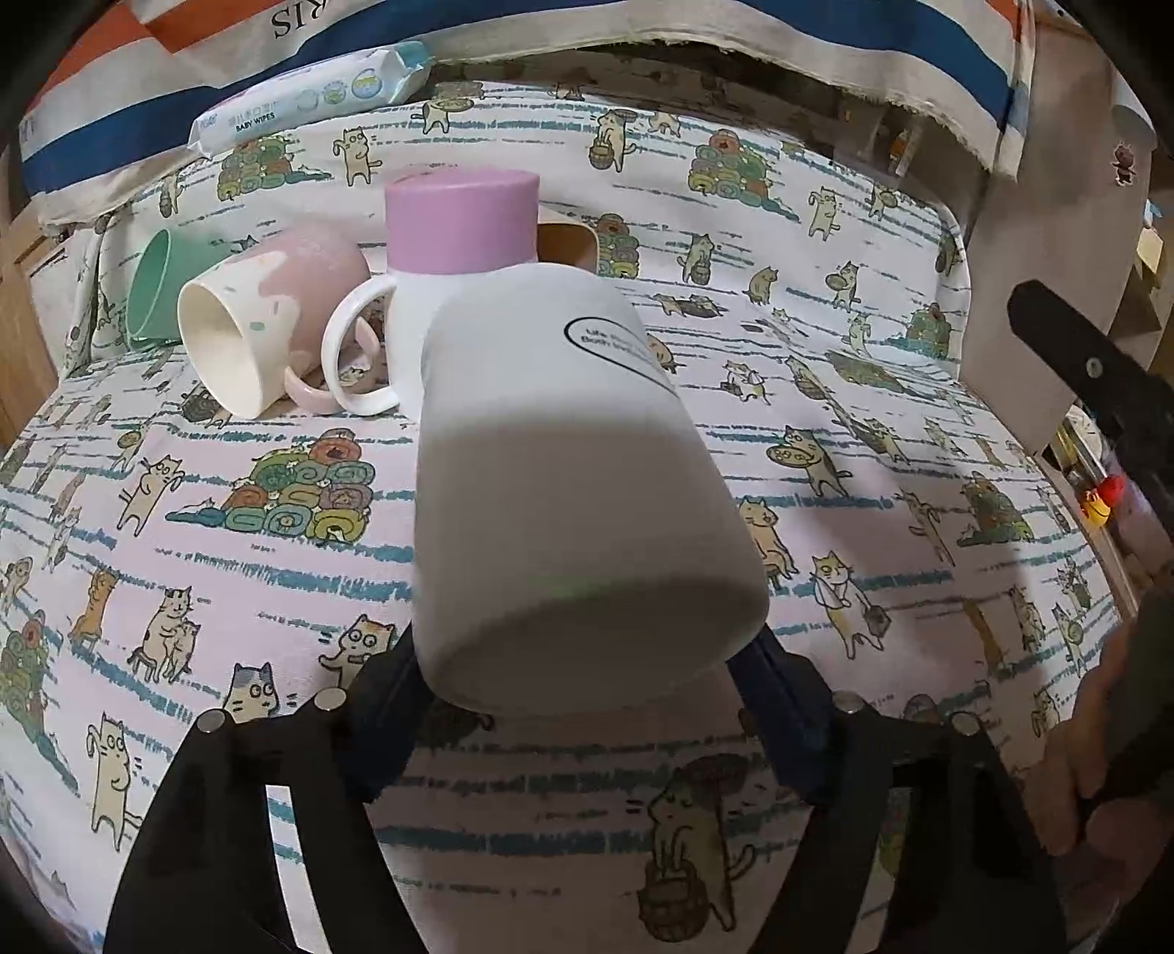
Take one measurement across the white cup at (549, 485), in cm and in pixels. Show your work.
Real size ~ 6.3 cm
Opposite edges: (416, 483), (727, 489)
Apparent size = sqrt((727 - 416)**2 + (489 - 483)**2) = 311 px
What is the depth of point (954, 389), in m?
0.330
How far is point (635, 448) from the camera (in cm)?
8.0
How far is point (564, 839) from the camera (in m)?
0.091
